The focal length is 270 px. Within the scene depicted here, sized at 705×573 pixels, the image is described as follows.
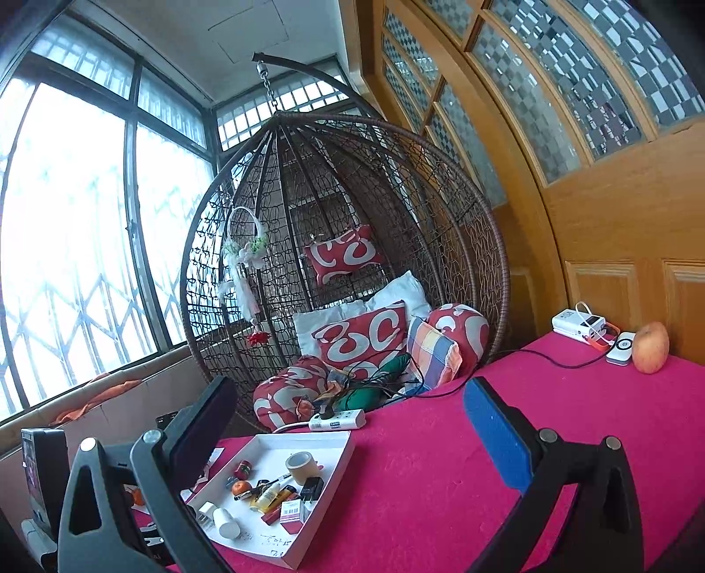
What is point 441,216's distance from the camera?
958 millimetres

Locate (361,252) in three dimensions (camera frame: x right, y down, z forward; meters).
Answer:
(0.051, -0.191, 1.130)

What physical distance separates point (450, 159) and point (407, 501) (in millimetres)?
782

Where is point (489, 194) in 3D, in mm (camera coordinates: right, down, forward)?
(458, -340, 760)

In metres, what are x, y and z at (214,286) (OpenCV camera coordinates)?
(-0.487, -0.042, 0.899)

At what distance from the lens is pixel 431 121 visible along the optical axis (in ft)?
3.048

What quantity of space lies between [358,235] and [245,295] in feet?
1.783

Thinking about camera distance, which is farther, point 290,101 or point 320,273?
point 290,101

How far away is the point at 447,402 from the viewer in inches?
20.36

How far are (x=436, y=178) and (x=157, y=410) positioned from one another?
3.731ft

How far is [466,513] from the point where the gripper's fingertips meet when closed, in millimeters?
293

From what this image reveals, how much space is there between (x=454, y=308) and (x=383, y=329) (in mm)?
377

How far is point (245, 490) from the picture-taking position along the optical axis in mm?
378

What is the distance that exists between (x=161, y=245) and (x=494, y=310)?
145.1 cm

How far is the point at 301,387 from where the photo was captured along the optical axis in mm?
773

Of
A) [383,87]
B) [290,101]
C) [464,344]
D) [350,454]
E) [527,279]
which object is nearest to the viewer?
[350,454]

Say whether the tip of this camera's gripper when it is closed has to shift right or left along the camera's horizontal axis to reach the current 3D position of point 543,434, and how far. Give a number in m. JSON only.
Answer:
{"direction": "right", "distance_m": 0.062}

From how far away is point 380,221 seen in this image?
113.4cm

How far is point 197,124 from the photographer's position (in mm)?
1594

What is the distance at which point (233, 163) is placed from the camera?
74.1 centimetres

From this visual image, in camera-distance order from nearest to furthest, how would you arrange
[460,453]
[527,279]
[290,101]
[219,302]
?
[460,453] → [527,279] → [219,302] → [290,101]

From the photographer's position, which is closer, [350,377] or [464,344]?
[464,344]

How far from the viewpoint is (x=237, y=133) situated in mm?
1836

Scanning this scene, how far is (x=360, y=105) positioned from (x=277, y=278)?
0.851m

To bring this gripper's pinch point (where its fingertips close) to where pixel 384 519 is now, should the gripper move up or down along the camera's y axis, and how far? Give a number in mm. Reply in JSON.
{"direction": "down", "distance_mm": 264}

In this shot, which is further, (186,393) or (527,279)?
(186,393)

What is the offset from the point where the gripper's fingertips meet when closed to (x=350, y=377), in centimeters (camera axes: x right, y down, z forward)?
(0.2, 25.0, 82.0)
